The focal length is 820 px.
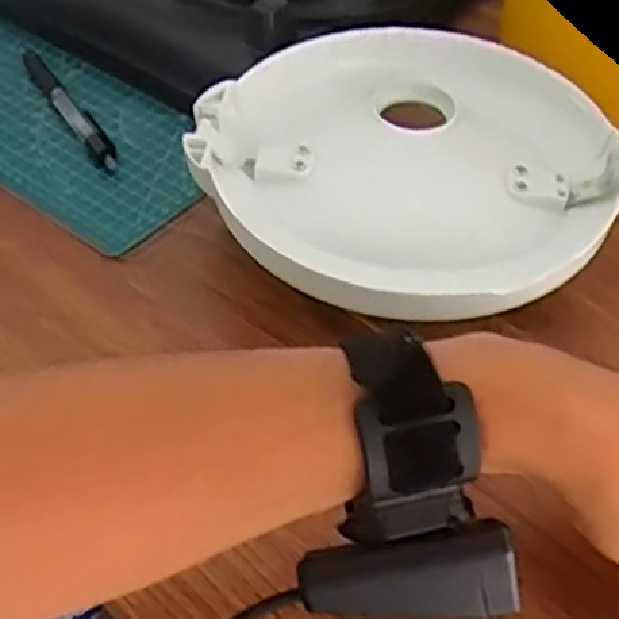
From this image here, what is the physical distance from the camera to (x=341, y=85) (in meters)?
0.469

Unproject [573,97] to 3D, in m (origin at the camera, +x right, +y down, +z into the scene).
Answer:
(0.143, -0.115, 0.446)

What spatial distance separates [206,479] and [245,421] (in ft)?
0.062

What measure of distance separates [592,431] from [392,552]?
72mm

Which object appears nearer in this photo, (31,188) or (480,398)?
(480,398)

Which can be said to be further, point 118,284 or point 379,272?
point 118,284

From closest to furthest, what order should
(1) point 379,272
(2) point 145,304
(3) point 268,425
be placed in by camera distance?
1. (3) point 268,425
2. (1) point 379,272
3. (2) point 145,304

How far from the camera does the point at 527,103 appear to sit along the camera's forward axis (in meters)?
0.454

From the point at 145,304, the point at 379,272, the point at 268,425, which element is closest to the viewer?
the point at 268,425

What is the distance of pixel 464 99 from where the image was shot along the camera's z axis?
1.535ft

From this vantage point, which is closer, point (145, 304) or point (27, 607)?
point (27, 607)

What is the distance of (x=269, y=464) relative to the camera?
22.6cm

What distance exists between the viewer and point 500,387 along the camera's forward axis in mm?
238

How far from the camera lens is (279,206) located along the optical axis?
41.7cm

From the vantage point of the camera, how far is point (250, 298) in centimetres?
42.4

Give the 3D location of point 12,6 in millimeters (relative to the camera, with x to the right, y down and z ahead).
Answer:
(-206, -211, 574)

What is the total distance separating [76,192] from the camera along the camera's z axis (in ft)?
1.530

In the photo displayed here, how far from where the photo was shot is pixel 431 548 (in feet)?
0.849

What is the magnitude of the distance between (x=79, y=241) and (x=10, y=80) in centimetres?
16.0

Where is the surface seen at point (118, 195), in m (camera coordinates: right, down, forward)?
(-0.109, -0.065, 0.467)

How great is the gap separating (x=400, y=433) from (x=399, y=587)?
57 mm

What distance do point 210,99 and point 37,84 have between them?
15.3 cm

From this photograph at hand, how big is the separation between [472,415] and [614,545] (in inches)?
2.92
